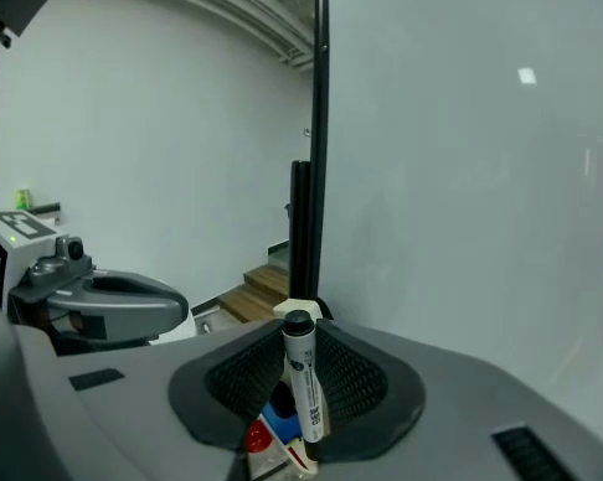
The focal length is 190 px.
| depth order point x=246, y=163 vs point x=439, y=218 - farther | point x=246, y=163 |
| point x=175, y=189 or point x=267, y=198 nearer camera | point x=175, y=189 |
| depth to point x=421, y=71 | 0.08 m |
| point x=261, y=284 distance to camera | 1.78 m |
| point x=256, y=58 distance to camera | 1.39 m |
